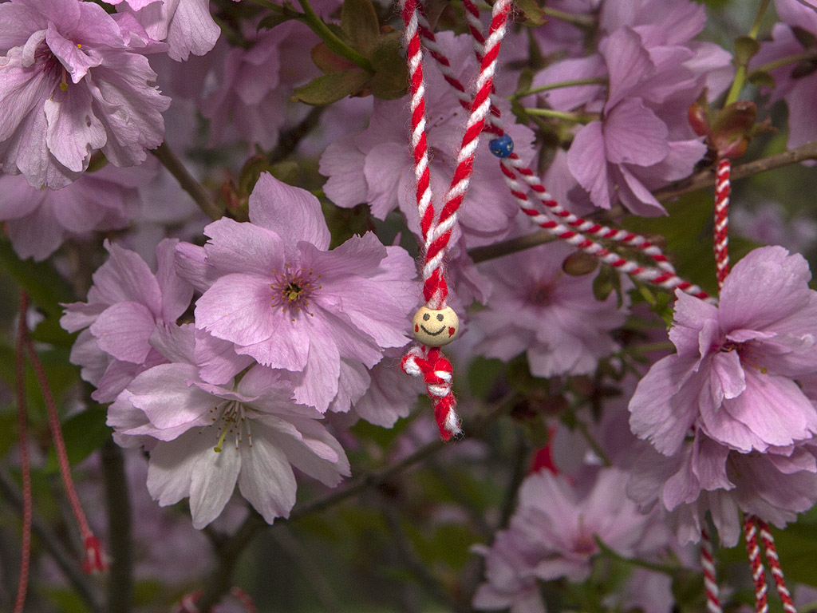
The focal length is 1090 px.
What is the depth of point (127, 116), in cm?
21.4
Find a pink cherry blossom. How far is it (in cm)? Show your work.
Location: (299, 291)
Opposite edges: (179, 245), (407, 342)
Apparent size = sqrt((407 - 179)^2 + (342 - 245)^2) = 248 px
Actual size: about 4.9 cm
Distance = focal length * actual size / apparent size = 1090 * 4.9 / 248 = 21.5 cm
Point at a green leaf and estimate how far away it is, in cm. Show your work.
Location: (331, 88)
Opposite edges: (293, 99), (369, 75)
Apparent size = sqrt((369 - 293)^2 + (99 - 75)^2) = 80 px
Actual size: about 1.7 cm
Distance = focal length * actual size / apparent size = 1090 * 1.7 / 80 = 23.2 cm
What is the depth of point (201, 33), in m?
0.216
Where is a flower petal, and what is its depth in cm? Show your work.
Location: (288, 211)
Opposite edges: (253, 189), (329, 240)
Apparent size = sqrt((329 - 253)^2 + (240 - 189)^2) = 92 px
Actual size: about 1.8 cm
Distance = focal length * actual size / apparent size = 1090 * 1.8 / 92 = 21.3 cm
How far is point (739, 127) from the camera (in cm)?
24.9
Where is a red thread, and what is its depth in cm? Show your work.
Location: (546, 199)
Opposite edges: (419, 29), (706, 299)
Apparent size = sqrt((706 - 419)^2 + (299 - 29)^2) = 394 px
Actual size: about 8.6 cm
Distance = focal length * actual size / apparent size = 1090 * 8.6 / 394 = 23.8 cm
